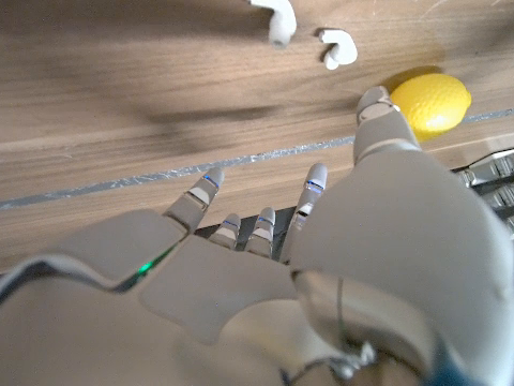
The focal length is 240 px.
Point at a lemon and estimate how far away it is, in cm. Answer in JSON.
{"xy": [433, 98], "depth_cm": 20.8}
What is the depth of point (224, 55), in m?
0.15
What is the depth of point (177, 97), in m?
0.17
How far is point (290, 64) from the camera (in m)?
0.18
